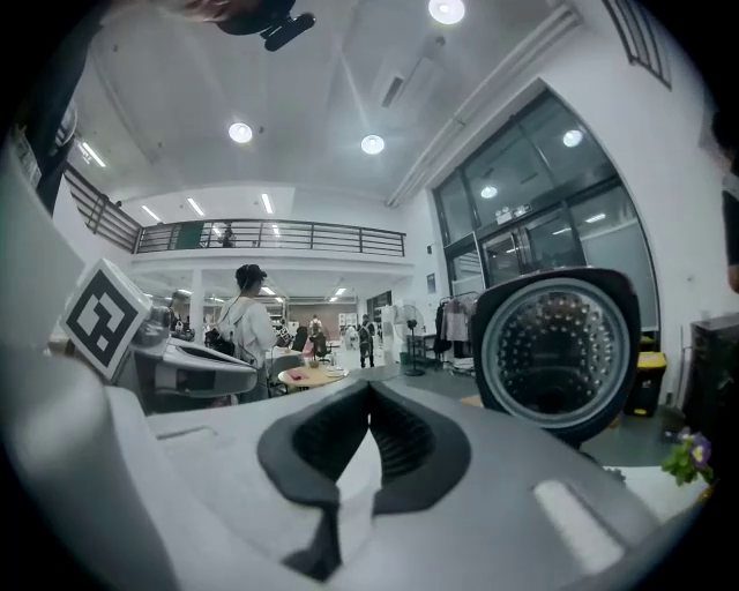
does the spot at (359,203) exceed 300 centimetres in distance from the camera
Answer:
yes
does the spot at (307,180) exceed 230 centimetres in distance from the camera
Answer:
yes
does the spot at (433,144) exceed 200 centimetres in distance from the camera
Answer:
yes
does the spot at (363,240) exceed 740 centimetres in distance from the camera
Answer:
no
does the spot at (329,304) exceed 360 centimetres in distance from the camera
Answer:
yes
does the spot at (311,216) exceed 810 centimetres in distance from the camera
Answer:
no
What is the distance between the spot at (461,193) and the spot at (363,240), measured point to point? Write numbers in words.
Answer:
two hundred sixty-seven centimetres
